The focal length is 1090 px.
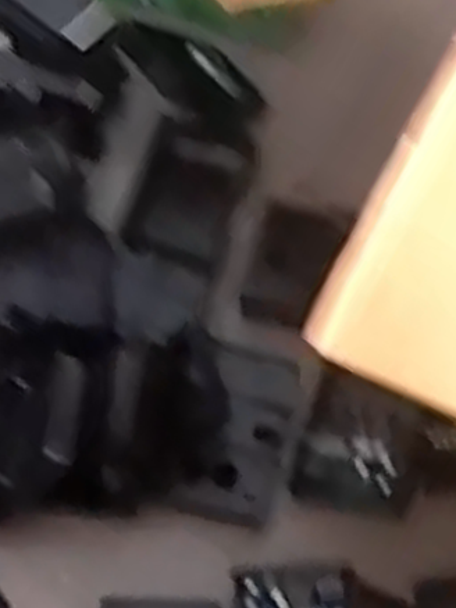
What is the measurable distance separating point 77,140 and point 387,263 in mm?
437

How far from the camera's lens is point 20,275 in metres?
0.79

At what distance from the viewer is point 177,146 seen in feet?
3.13

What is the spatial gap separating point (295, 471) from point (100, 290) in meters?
0.20

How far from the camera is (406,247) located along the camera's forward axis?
520 mm

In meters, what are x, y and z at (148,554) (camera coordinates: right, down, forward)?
(-0.059, 0.184, 0.784)

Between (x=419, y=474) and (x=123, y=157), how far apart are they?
360 mm

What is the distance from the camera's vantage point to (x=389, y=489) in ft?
2.45

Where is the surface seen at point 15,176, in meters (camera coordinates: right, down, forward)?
(-0.153, -0.090, 0.808)

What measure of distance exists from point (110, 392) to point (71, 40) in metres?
0.27

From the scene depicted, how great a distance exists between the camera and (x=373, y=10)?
1008mm

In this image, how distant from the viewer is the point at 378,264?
516 mm

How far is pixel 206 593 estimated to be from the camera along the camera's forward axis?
77.2 centimetres

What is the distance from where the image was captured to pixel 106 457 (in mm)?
756

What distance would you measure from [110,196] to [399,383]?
1.482 feet

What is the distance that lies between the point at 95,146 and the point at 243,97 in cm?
12.9

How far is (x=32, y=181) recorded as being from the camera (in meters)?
0.80

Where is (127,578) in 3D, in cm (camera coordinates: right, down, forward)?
(-7.3, 19.7, 76.7)
